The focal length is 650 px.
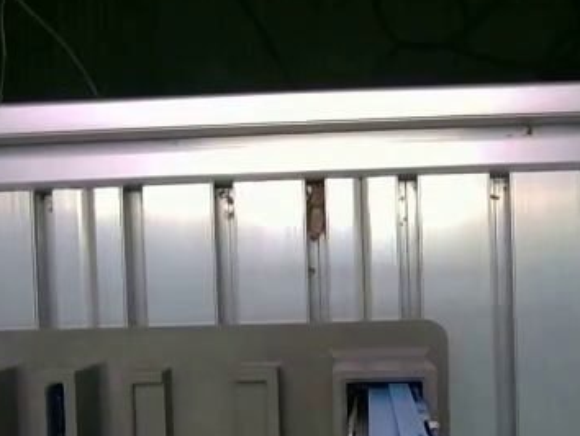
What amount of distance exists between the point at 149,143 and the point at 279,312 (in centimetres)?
9.3

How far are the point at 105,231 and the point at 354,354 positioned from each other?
122 mm

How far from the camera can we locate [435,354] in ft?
0.879

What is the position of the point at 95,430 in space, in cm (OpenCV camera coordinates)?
(-8.1, 8.9, 27.3)

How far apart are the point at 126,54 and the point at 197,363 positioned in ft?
3.266

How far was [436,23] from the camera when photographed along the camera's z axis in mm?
1112

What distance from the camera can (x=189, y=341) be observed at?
0.278 meters

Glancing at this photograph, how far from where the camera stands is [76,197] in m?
0.298

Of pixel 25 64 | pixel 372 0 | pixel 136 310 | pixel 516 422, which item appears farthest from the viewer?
pixel 25 64

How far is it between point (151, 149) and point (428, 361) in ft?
0.494

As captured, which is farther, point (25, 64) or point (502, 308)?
point (25, 64)

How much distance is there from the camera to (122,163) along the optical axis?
297 millimetres

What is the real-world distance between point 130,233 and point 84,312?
0.132ft

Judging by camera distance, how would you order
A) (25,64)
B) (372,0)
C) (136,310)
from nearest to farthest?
1. (136,310)
2. (372,0)
3. (25,64)

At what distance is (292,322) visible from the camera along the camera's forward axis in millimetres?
282

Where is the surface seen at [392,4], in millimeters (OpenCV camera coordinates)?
(175, -358, 1125)

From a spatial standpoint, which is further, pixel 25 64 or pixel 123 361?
pixel 25 64

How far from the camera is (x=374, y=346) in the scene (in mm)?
270

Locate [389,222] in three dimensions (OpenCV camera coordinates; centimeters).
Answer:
(4.3, 0.2, 28.2)

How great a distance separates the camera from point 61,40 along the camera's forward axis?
120.0cm

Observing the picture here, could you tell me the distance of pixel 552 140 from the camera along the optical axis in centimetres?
27.7

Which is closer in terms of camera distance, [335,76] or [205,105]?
[205,105]
